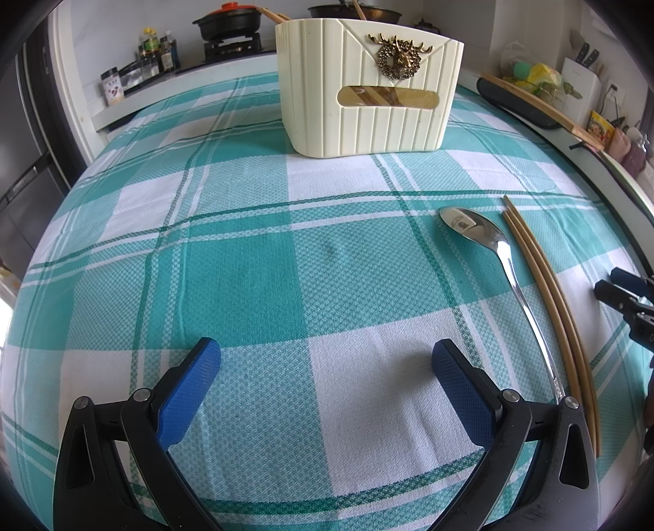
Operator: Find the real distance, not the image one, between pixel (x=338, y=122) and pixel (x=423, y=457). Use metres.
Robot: about 0.226 metres
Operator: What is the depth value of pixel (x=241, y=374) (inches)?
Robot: about 4.1 inches
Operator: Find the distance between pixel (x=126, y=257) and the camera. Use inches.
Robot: about 5.6 inches
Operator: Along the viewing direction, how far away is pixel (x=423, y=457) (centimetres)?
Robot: about 8.0 centimetres
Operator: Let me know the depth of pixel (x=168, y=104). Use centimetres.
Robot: about 39.8 centimetres
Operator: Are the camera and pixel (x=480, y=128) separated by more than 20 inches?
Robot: nope
